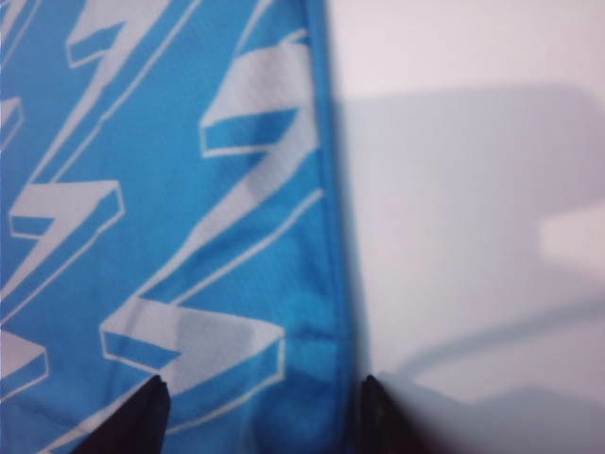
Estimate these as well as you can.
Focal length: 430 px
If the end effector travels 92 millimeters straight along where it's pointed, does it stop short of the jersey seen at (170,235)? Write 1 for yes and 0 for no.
0
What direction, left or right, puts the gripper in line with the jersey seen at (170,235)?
Pretty sure it's left.
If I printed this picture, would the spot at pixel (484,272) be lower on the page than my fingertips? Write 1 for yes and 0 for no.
0.
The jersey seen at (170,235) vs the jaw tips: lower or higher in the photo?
In the photo, the jersey seen at (170,235) appears higher than the jaw tips.
